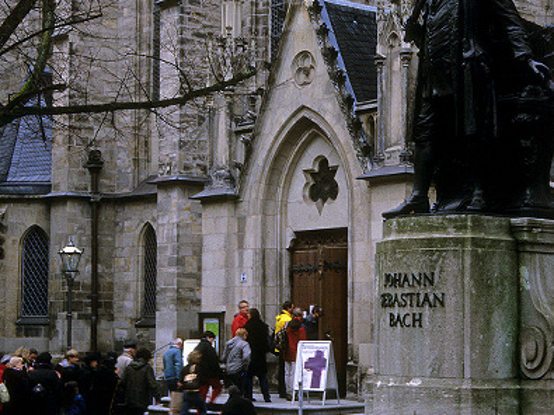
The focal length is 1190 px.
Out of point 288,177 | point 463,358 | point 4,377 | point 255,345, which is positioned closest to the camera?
point 463,358

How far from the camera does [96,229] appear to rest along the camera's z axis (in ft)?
98.6

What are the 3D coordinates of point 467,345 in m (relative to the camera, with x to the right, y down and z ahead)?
(1.50, 1.09, 9.38)

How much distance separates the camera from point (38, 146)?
106 feet

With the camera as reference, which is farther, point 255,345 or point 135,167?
point 135,167

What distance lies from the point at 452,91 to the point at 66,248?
17619 mm

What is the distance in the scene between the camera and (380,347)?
32.7 feet

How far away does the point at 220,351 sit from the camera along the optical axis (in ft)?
78.6

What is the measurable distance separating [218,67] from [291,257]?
464 centimetres

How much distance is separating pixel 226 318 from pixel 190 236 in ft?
9.83

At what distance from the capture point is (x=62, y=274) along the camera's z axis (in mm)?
29090

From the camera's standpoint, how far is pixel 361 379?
2094 cm

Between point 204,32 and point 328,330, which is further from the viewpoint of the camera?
point 204,32

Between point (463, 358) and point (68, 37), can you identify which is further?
point (68, 37)

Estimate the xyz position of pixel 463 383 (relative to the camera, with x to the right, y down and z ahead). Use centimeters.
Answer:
(146, 138, 937)

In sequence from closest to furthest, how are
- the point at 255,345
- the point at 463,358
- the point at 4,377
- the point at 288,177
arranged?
the point at 463,358 < the point at 4,377 < the point at 255,345 < the point at 288,177

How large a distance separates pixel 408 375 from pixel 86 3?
74.7 ft

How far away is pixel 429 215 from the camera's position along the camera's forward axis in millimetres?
9760

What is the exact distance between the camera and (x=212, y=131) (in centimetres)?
2495

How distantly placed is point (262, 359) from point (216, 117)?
667 cm

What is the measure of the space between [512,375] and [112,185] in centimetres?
2190

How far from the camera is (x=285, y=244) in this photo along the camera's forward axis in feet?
79.0

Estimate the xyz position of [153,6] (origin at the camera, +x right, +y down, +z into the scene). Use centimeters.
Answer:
(-323, -526, 3089)
